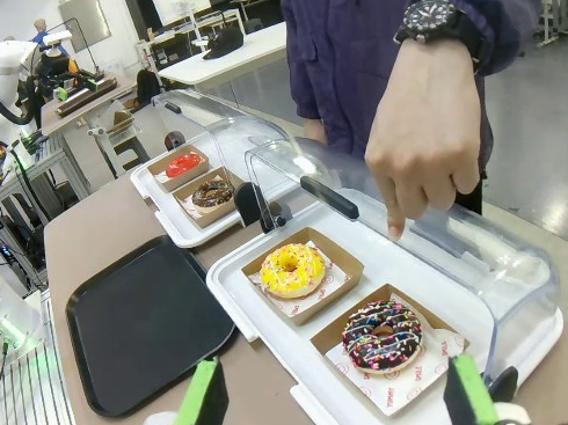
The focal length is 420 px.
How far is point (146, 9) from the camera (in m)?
4.38
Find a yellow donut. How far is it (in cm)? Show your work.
Position in the image: (291, 272)
Edge pixels: (261, 271), (323, 271)
Apparent span = 323 - 261 = 62 px
Physical span ≈ 9.1 cm
Depth = focal length * physical span / apparent span = 420 * 9.1 / 62 = 61.6 cm
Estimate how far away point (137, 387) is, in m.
0.53
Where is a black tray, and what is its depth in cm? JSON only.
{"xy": [147, 319], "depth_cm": 62.7}
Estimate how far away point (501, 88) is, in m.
2.68
